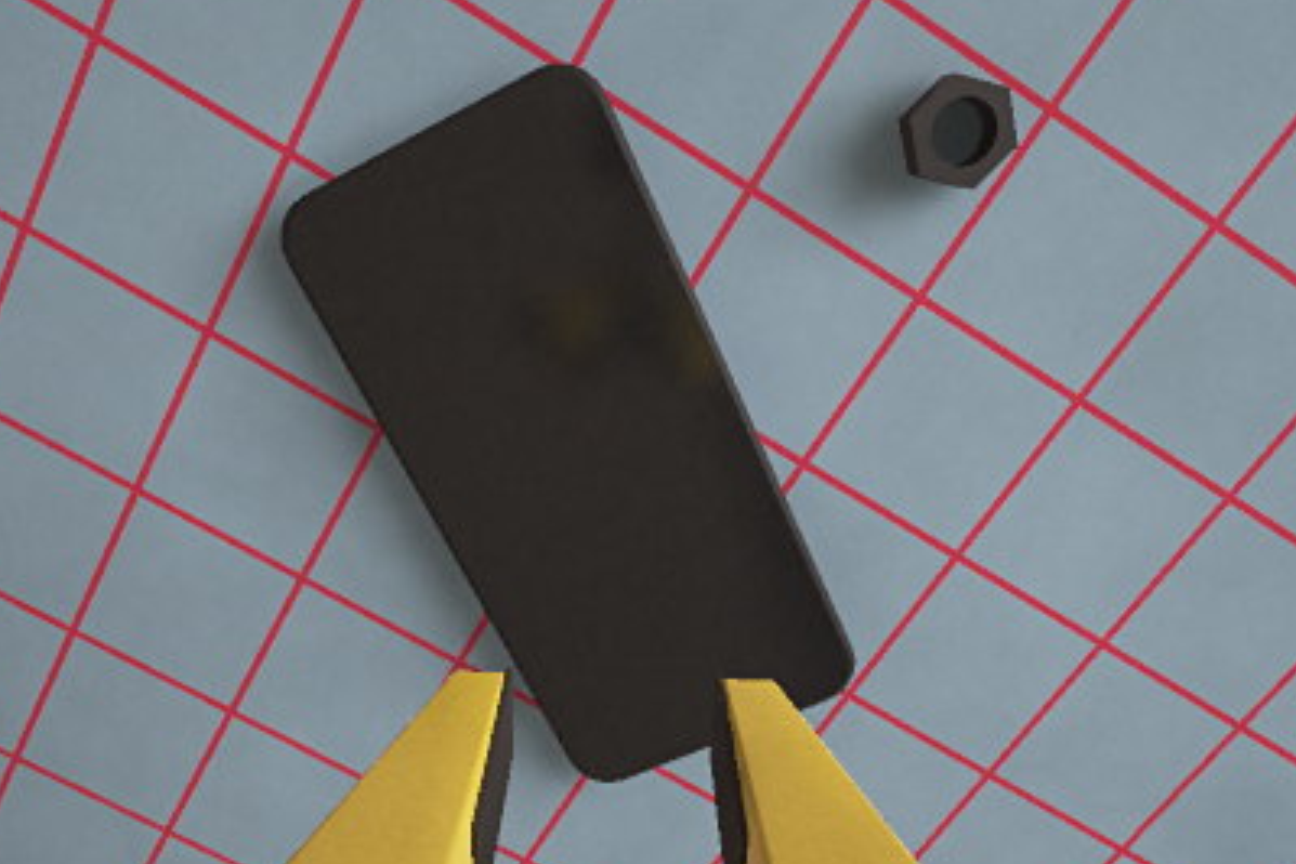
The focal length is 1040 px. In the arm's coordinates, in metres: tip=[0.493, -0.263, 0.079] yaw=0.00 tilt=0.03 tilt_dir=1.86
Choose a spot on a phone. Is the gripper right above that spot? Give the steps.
Phone: at (570, 420)
Where the gripper would land: (624, 463)
Error right in the picture ≈ -0.012 m
Error up in the picture ≈ 0.010 m
Picture right, in the arm's axes = (cos(yaw), sin(yaw)) = (cos(0.00), sin(0.00)) = (1.000, 0.000)
Picture up, in the arm's axes = (-sin(yaw), cos(yaw)) = (0.000, 1.000)
Move = error right × picture right + error up × picture up = -0.012 × (1.000, 0.000) + 0.010 × (0.000, 1.000) = (-0.012, 0.010) m
Goal = tip + move = (0.493, -0.263) + (-0.012, 0.010) = (0.481, -0.253) m
Length of the move = √((-0.012)² + 0.010²) = 0.016 m
Lined up (within 0.02 m)? 0.016 < 0.02, so yes
